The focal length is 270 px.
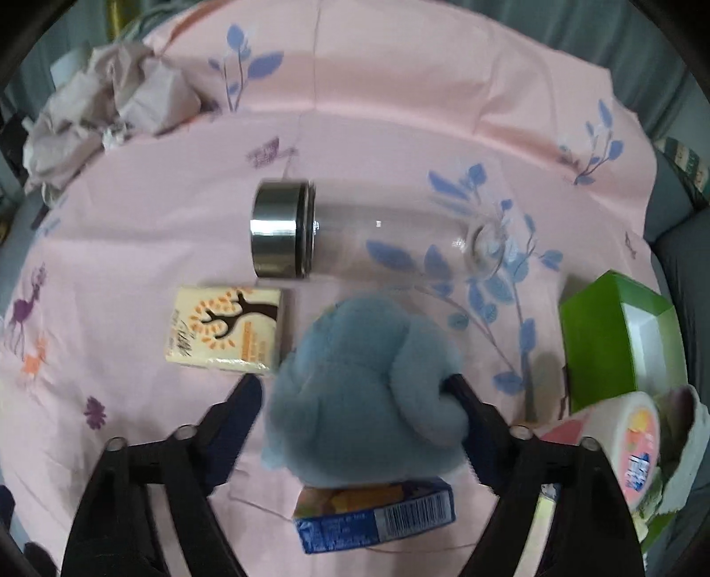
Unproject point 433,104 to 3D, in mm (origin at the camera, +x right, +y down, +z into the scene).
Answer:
(115, -285, 304)

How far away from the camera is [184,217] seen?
0.202 meters

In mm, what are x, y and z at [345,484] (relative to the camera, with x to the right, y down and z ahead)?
(-3, 66, 84)

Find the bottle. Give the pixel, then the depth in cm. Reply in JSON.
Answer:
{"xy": [355, 235], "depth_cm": 21.4}

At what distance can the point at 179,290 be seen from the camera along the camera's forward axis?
0.156 meters

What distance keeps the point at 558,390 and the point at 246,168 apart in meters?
0.350

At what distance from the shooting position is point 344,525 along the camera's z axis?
8.9 cm

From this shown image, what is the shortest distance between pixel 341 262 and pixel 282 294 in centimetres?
5.5

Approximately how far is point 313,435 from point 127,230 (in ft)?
0.841

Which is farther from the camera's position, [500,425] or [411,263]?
[411,263]

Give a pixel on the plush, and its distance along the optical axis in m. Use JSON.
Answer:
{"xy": [360, 400], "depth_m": 0.089}

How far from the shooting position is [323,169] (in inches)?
9.47

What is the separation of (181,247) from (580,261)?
16.13 inches

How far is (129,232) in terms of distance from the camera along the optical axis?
7.43 inches

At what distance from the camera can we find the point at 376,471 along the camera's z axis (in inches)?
3.21

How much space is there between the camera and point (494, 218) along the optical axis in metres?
0.241

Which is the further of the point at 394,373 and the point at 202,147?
the point at 202,147

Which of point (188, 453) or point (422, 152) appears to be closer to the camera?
point (188, 453)

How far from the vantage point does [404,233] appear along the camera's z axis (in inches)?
8.67
